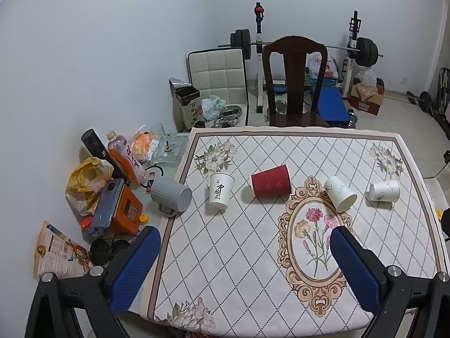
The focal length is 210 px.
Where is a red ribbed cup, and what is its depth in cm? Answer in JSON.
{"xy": [271, 181], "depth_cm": 55.2}
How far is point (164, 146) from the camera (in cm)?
76.4
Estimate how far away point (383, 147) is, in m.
0.688
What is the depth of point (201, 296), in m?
0.425
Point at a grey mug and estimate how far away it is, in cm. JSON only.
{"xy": [171, 196], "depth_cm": 54.0}
